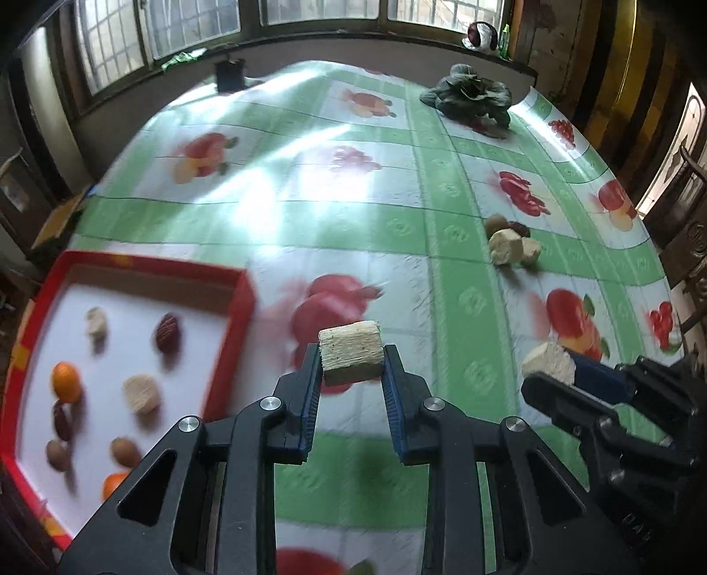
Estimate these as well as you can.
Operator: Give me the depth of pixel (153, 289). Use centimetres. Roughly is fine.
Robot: 19 cm
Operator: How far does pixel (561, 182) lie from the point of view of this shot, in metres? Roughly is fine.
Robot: 0.31 m
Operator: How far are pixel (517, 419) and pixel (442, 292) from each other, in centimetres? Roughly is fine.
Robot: 14 cm
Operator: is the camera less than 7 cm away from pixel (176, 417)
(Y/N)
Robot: N
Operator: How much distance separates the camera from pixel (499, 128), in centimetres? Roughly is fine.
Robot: 41 cm
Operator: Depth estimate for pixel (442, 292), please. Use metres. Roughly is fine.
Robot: 0.20 m
